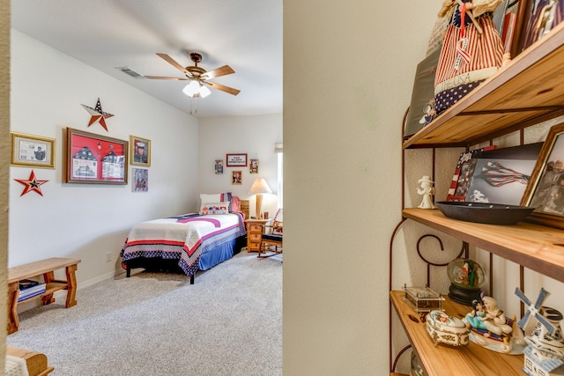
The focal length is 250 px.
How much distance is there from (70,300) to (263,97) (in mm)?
3662

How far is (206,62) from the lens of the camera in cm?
306

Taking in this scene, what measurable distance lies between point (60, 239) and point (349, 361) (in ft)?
10.9

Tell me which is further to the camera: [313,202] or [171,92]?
[171,92]

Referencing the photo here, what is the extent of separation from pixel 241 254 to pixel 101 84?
329cm

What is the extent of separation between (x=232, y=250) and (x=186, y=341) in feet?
7.55

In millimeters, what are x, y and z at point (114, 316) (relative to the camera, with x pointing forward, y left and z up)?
(2363, 1589, -1218)

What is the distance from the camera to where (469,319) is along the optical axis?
0.67 metres

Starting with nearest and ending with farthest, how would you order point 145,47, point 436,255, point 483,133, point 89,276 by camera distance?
1. point 483,133
2. point 436,255
3. point 145,47
4. point 89,276

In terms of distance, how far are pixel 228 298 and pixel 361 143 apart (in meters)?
2.42

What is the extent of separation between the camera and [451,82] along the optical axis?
23.5 inches

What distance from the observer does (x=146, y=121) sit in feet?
13.4

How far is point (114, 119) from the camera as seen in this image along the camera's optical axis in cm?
350

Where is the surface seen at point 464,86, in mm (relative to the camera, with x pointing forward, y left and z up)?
(565, -414, 229)

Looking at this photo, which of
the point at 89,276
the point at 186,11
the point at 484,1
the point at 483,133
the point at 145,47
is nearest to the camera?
the point at 484,1

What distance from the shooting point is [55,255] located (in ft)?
9.07

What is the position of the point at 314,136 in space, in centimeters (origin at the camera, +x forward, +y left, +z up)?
(105, -14, 22)

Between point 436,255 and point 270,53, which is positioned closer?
point 436,255

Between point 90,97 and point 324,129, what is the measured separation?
346 cm

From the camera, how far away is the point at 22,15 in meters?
2.18

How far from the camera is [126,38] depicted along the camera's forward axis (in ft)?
8.29

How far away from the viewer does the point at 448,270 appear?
0.88m

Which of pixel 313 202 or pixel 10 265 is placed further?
pixel 10 265
